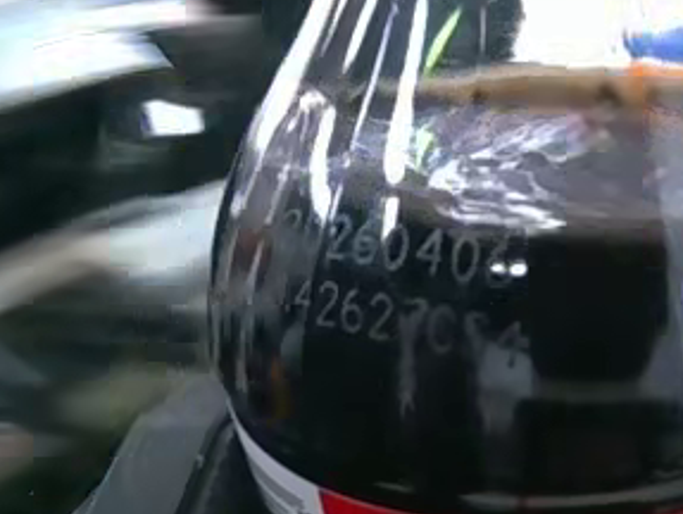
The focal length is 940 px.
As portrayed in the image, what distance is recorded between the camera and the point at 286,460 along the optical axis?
6.4cm

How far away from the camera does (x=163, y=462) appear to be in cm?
7.3

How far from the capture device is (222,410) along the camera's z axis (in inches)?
3.03

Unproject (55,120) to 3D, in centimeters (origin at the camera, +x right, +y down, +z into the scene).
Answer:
(-4.2, -2.0, 15.0)

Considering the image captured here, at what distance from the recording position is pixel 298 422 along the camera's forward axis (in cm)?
6.3

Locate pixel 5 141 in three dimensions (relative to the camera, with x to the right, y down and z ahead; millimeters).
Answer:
(-48, -16, 146)

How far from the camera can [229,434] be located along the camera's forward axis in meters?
0.075

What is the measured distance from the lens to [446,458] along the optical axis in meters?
0.057

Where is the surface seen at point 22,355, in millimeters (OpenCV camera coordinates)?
(-50, 16, 158)

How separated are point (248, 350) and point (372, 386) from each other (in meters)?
0.010

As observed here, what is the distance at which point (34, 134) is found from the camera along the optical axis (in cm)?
14.8

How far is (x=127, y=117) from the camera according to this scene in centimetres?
15.9

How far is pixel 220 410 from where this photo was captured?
3.04 inches
